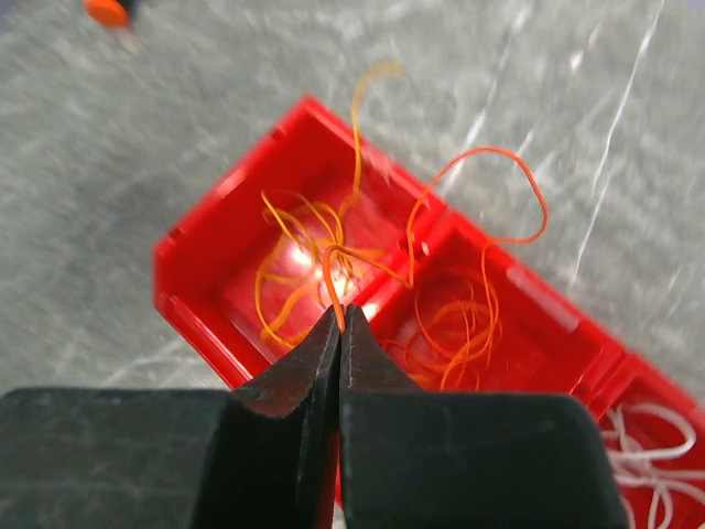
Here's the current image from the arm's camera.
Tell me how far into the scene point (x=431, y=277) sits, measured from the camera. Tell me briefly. The camera is 30.6cm from point (x=431, y=277).
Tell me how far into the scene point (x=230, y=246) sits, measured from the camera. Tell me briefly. The camera is 32.0cm from point (x=230, y=246).
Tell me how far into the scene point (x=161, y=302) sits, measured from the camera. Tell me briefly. The camera is 29.6cm from point (x=161, y=302).
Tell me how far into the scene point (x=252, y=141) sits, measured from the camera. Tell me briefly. The camera is 36.8cm from point (x=252, y=141).
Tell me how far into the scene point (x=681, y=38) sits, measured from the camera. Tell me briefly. The camera is 34.5cm from point (x=681, y=38).
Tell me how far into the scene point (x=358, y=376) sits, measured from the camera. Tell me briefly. The camera is 8.5cm from point (x=358, y=376).
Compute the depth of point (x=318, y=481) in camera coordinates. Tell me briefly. The camera is 6.5cm from point (x=318, y=481).
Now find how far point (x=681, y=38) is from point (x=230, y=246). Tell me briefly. It's about 39.4cm.
